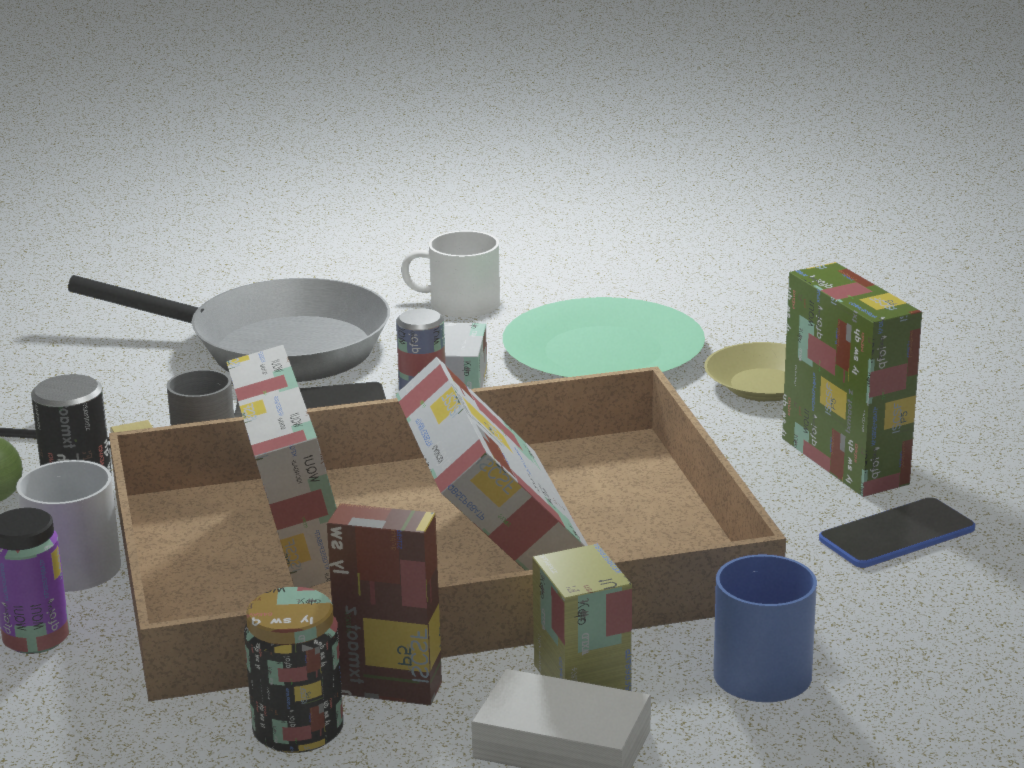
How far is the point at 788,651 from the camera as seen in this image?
5.976 ft

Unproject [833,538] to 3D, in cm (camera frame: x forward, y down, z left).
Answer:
(208.5, 15.5, -32.2)

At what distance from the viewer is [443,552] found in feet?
6.839

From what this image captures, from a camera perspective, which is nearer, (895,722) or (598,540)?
(895,722)

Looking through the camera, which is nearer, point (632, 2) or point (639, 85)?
point (639, 85)

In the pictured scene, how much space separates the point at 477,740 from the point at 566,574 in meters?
0.166

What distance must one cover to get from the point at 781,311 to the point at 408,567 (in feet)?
3.190

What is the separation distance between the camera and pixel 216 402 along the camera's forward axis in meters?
2.223

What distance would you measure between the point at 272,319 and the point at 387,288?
6.85 inches

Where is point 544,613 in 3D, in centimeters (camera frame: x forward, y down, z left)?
(184.6, 20.3, -2.9)

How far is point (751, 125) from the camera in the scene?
10.814ft

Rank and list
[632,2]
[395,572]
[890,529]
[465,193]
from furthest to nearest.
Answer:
[632,2], [465,193], [890,529], [395,572]

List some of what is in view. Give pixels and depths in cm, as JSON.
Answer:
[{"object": "box", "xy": [560, 724], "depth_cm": 174.9}, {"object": "plate", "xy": [602, 336], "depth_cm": 255.5}]

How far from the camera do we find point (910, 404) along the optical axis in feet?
7.081

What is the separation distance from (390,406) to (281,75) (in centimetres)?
148.5

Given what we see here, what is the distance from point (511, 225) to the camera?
9.565 ft

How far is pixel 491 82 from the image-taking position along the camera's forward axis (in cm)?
352.9

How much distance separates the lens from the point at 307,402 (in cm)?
239.1
